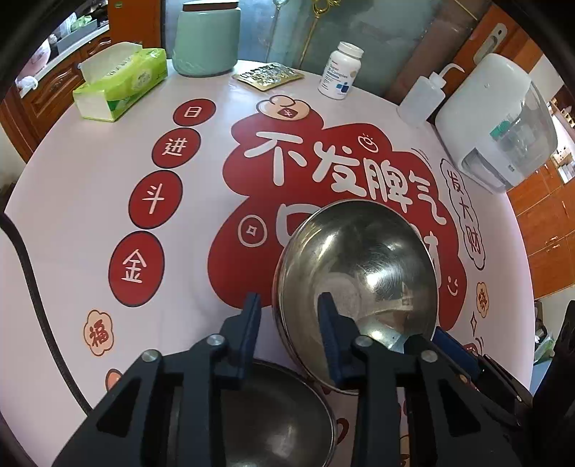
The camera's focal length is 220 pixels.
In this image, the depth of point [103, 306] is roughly 13.2 centimeters.
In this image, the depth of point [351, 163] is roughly 24.9 centimeters.
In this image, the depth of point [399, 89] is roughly 37.6 centimeters.
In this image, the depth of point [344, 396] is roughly 15.2 centimeters.
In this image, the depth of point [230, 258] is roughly 17.5 centimeters.
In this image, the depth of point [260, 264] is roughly 17.9 centimeters.
